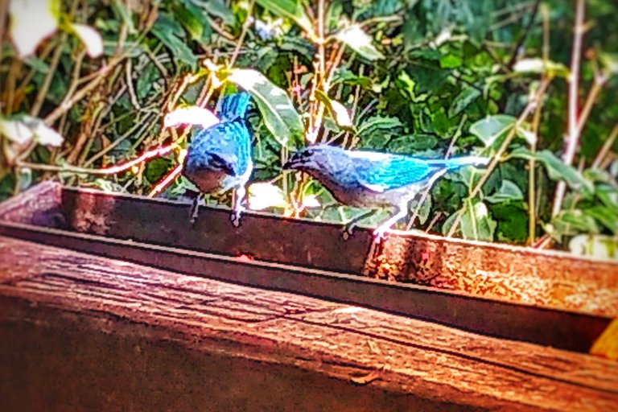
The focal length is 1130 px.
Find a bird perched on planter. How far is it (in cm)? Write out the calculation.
Position in the image: (373, 177)
Endpoints: (283, 167), (484, 164)
Span in the image = sqrt((484 - 283)^2 + (167 - 164)^2) = 201 px
True span: about 16.6 cm
Depth = focal length * true span / span in the image = 1130 * 16.6 / 201 = 93.3 cm
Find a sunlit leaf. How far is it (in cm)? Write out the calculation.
Position in the image: (557, 169)
Endpoints: (517, 149), (593, 188)
Span in the image = sqrt((593 - 517)^2 + (188 - 149)^2) = 85 px
True span: about 6.7 cm
Depth = focal length * true span / span in the image = 1130 * 6.7 / 85 = 89.1 cm
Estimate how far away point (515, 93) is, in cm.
90.0
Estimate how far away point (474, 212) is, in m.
0.910
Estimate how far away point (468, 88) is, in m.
0.920
